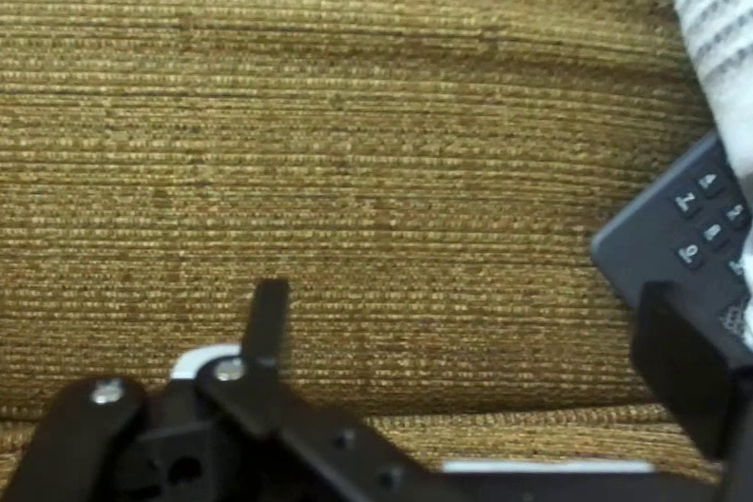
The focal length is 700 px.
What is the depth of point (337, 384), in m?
0.24
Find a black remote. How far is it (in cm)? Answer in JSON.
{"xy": [672, 239], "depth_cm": 21.7}
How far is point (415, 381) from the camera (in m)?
0.24
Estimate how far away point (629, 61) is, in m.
0.23
